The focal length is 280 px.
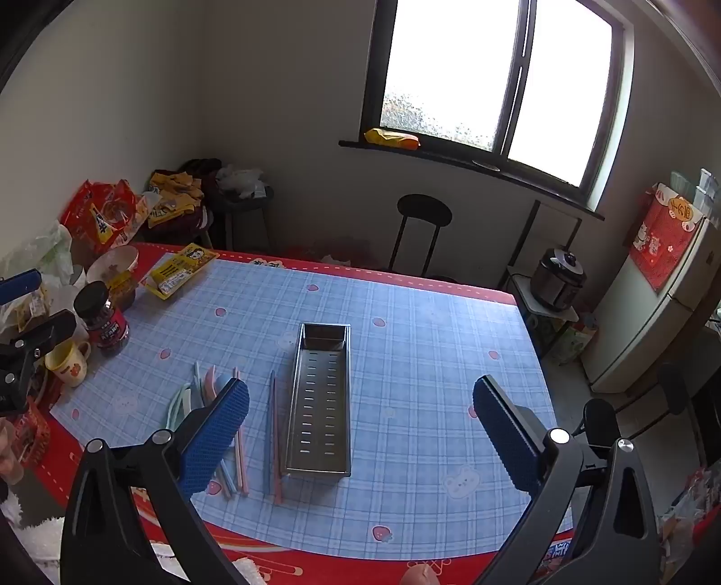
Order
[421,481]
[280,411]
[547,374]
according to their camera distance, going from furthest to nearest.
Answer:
[547,374] > [280,411] > [421,481]

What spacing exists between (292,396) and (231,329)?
0.720ft

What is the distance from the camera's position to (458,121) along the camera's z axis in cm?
110.7

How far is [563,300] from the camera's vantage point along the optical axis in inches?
43.50

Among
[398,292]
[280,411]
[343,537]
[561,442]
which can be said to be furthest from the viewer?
[398,292]

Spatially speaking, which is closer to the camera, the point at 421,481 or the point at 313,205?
the point at 421,481

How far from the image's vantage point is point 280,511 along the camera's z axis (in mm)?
295

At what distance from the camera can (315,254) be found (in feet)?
4.585

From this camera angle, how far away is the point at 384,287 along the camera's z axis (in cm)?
68.5

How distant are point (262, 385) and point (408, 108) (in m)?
1.320

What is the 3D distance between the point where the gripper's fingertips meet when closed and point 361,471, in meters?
0.319

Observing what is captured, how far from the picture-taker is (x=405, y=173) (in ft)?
3.938

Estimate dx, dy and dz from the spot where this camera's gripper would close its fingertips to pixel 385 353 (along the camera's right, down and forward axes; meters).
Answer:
(0.052, 0.070, 0.405)

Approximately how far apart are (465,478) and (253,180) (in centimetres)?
125.1

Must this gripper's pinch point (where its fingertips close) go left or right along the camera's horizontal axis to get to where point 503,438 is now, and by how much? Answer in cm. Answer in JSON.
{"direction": "right", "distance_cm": 4.9}

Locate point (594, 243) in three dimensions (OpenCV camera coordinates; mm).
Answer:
(1484, -352, 1248)

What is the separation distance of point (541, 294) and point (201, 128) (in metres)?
1.959

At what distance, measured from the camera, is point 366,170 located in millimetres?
1209

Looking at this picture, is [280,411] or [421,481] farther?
[280,411]

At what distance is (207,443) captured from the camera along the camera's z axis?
7.6 cm

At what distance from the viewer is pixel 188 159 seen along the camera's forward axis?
3.482ft

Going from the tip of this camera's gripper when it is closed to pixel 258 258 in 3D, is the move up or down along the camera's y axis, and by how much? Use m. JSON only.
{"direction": "up", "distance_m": 0.151}

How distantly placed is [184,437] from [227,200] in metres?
1.181

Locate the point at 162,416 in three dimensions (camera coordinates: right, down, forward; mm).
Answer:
(-342, 204, 362)

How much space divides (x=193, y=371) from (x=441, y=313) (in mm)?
552

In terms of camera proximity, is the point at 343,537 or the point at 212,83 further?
the point at 212,83

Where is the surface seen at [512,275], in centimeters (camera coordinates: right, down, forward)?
(86.9, -13.5, 139.0)
